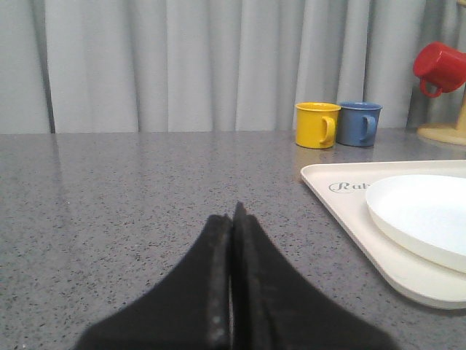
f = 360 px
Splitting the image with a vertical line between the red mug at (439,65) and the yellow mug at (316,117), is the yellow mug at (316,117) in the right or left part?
left
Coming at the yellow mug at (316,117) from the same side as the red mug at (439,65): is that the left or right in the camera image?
right
